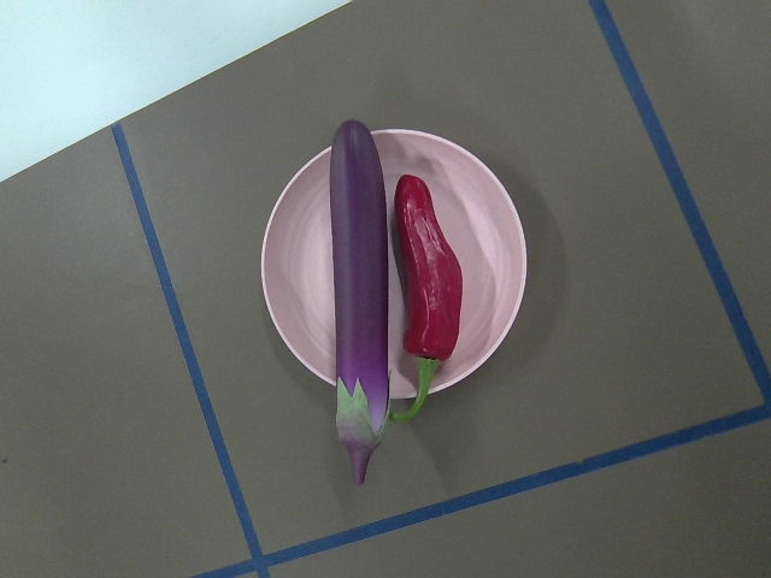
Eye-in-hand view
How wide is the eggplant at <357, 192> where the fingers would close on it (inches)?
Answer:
1.5
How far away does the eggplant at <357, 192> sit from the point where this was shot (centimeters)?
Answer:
40.4
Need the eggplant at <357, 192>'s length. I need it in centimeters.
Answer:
25.9
